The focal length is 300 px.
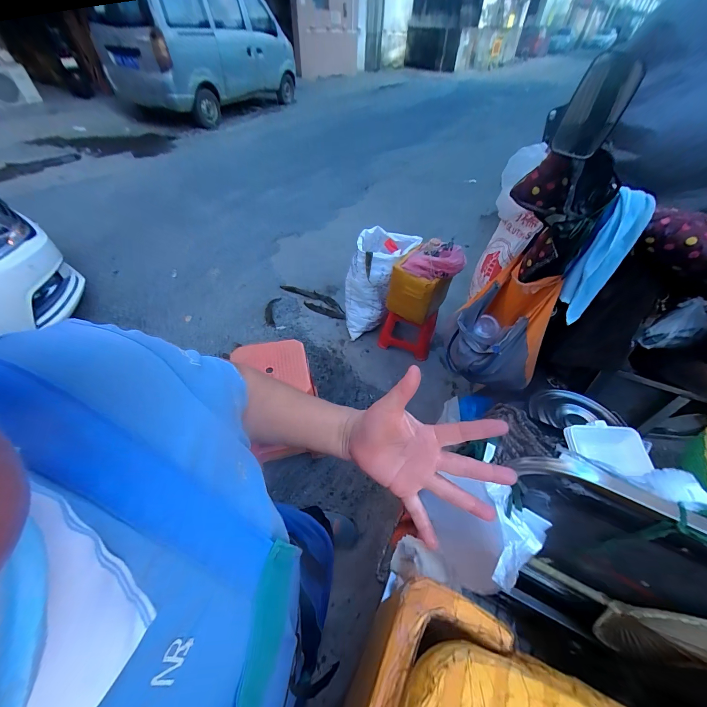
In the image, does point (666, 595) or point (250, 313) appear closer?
point (666, 595)

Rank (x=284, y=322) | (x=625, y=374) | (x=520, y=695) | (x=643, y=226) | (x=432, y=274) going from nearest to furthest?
1. (x=520, y=695)
2. (x=643, y=226)
3. (x=625, y=374)
4. (x=432, y=274)
5. (x=284, y=322)

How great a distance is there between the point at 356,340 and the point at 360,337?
0.086 feet

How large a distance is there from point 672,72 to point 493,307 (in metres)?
1.067

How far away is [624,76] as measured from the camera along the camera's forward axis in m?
0.767

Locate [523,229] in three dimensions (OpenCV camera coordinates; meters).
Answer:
(0.562, -0.408, 0.993)

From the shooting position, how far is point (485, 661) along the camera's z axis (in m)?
0.302

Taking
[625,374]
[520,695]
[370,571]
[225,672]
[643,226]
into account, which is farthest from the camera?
[370,571]

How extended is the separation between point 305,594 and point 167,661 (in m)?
0.347

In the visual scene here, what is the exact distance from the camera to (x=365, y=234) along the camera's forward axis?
5.301 feet

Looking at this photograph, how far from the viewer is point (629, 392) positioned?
1057 millimetres

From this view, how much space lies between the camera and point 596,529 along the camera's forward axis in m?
0.397

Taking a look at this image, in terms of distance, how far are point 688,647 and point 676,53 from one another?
5.562ft

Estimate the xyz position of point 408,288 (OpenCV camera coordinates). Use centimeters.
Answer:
(27.6, -32.4, 150.0)

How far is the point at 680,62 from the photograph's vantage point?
1051 mm

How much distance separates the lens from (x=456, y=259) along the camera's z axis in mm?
1362

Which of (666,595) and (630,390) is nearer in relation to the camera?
(666,595)

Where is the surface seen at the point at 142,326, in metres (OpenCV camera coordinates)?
(-1.557, -0.199, 2.222)

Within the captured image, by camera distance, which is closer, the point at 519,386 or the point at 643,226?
the point at 643,226

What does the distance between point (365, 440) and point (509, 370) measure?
0.871 meters

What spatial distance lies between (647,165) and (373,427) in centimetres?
176.7

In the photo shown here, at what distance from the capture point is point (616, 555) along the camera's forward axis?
0.422 m

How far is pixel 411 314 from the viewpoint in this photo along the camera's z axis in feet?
5.269
